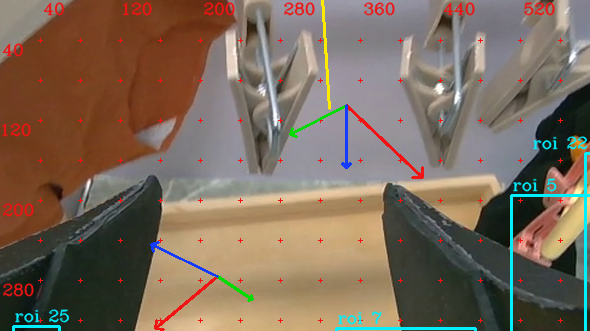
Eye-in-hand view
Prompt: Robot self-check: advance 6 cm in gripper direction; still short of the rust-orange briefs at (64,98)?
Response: yep

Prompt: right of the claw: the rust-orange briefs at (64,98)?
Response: nope

